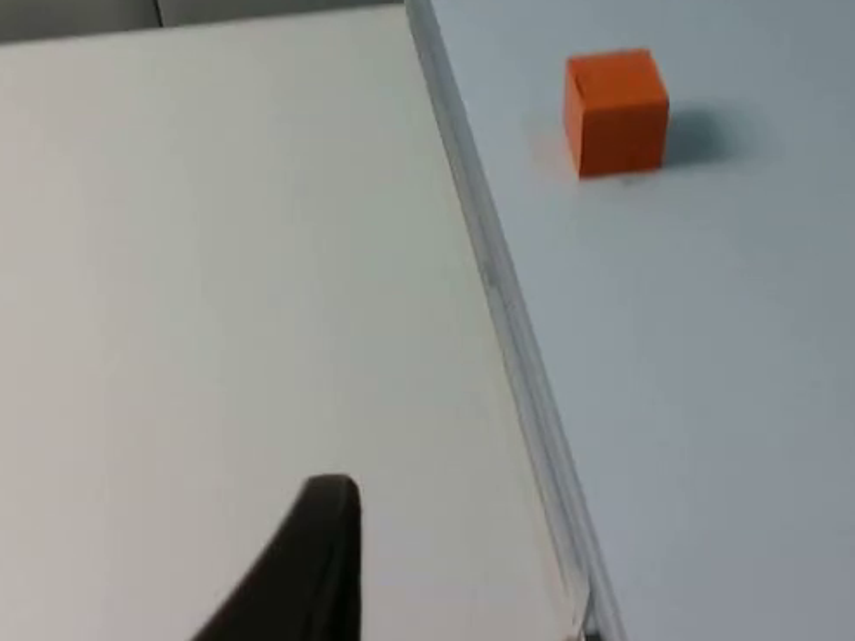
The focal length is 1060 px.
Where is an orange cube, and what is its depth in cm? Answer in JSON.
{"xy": [616, 96], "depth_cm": 59.7}
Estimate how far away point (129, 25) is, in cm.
83.2
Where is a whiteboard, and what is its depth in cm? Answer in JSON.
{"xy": [730, 321], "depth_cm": 54.8}
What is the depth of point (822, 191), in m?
0.615
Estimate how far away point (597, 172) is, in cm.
62.6
